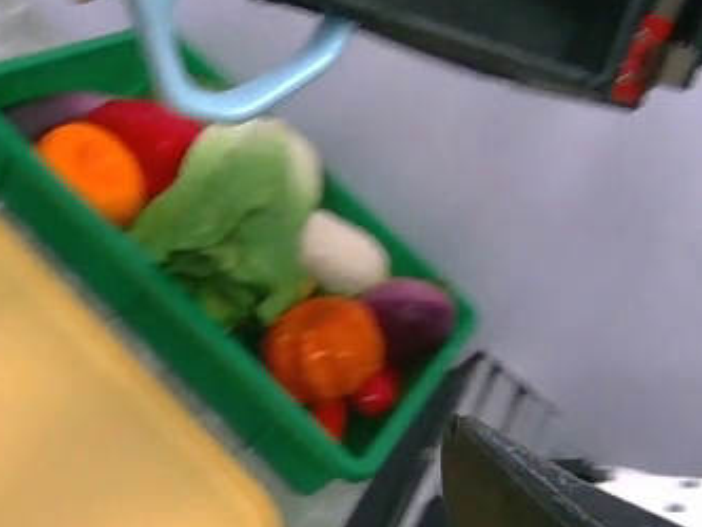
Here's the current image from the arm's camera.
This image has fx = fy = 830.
Estimate the distance between the camera and the point at x=15, y=384. Answer: 458 mm.
Please report the distance between the lens and the point at x=159, y=492. Answer: 468 mm or so.
Who's farther from the camera here, the point at x=591, y=161 or the point at x=150, y=304? Answer: The point at x=591, y=161, I'd say.
What's the z-distance of the point at x=203, y=20 from the camera? Answer: The camera is 712 mm from the point at x=203, y=20.
The point at x=582, y=296 and the point at x=464, y=22: which one is nearer to the camera? Answer: The point at x=464, y=22 is nearer the lens.
Length of the straight line joining the point at x=464, y=22 and the point at x=150, y=304? Answer: Somewhere around 366 mm.
